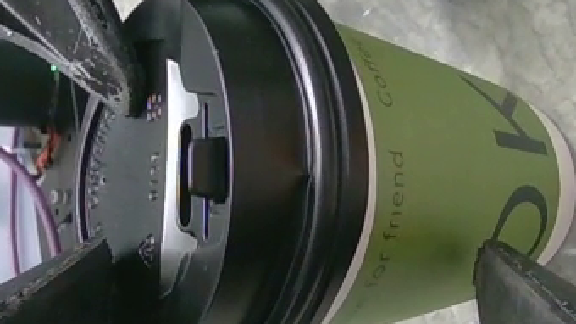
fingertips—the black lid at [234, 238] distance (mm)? About 41 mm from the black lid at [234, 238].
